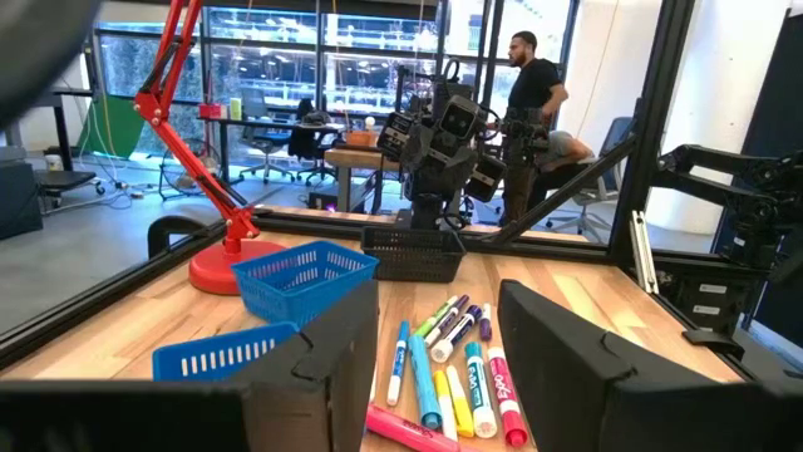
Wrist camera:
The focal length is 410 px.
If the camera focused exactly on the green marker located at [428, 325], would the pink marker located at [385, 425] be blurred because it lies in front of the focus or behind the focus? in front of the focus
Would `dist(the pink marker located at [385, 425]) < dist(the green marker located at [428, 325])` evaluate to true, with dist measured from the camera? yes
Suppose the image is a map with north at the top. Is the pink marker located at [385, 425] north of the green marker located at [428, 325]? no
